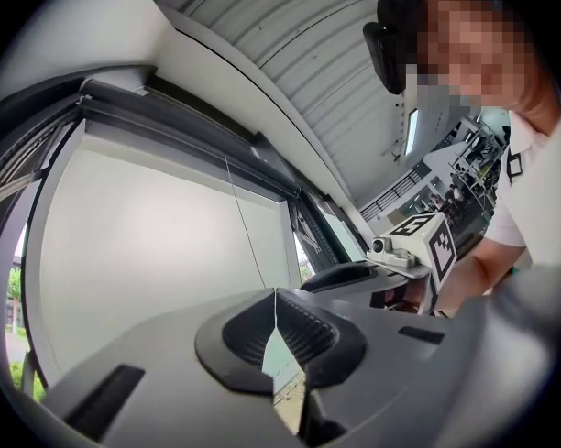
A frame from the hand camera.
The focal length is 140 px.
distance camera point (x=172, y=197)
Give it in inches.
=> 11.9 inches.
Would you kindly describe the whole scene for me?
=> A wide-angle view looks past a dark gripper towards a large window covered by a pale blind, with some greenery showing at its edges. On the right, a person in a white top with a blurred-out face is beside a white block with black square markers. Behind them is a large indoor space with a pale ribbed ceiling.
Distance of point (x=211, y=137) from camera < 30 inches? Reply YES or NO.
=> YES.
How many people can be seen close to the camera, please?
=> One person.
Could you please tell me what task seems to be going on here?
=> A person seems to be handling a gripper device near a covered window, possibly to work with the blind or its cord.
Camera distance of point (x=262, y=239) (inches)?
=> 21.4 inches.
